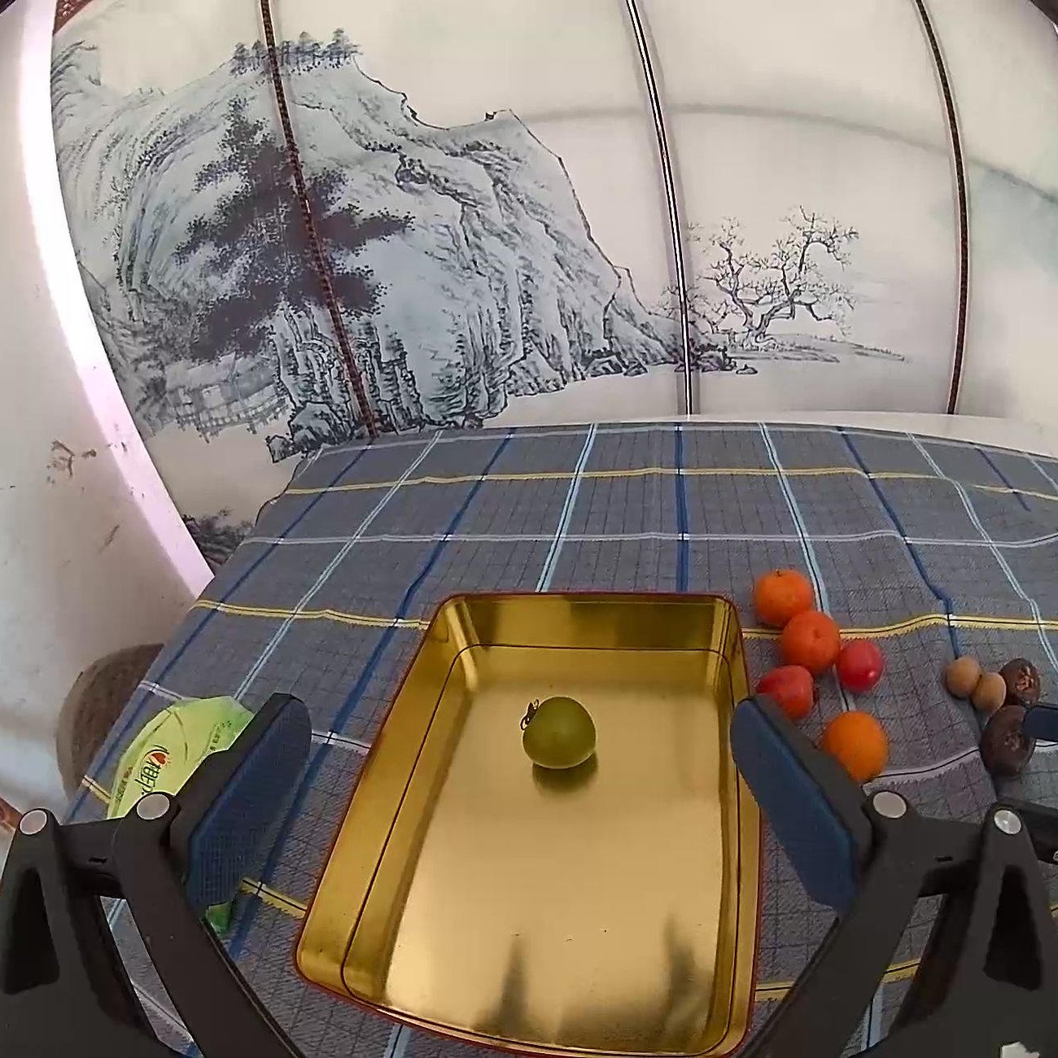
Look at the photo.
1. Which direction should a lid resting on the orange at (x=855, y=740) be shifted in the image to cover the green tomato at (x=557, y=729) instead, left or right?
left
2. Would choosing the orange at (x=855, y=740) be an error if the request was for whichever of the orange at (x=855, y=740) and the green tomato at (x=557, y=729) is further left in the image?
yes
